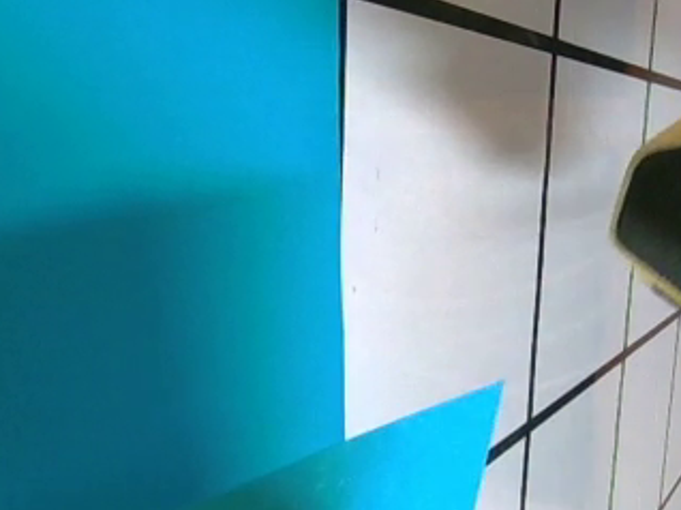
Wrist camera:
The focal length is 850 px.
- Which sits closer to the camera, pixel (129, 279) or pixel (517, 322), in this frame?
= pixel (129, 279)
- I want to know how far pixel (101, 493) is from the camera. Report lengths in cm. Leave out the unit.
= 9.9
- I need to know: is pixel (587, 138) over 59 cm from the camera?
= No.
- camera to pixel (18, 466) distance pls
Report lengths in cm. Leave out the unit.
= 8.9
